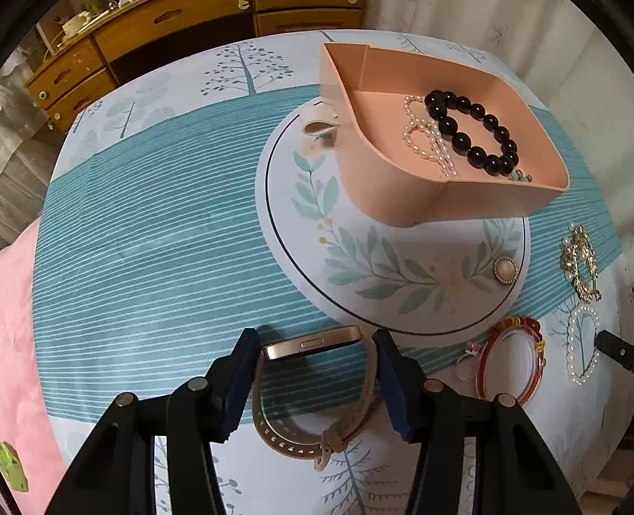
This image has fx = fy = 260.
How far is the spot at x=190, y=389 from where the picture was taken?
7.1 cm.
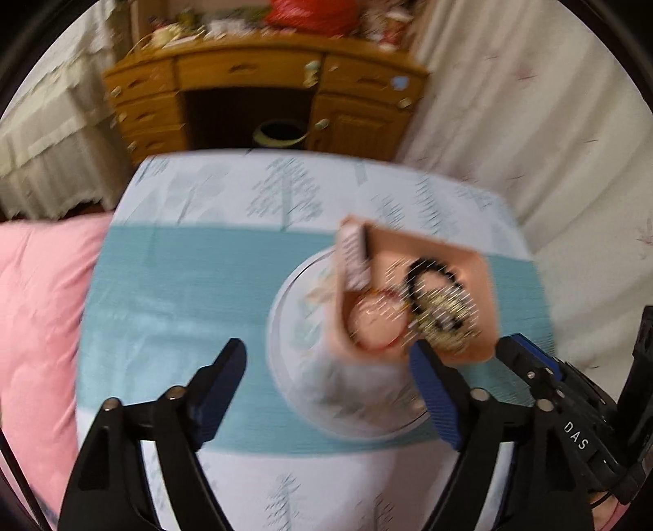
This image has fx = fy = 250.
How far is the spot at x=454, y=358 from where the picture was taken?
19.7 cm.
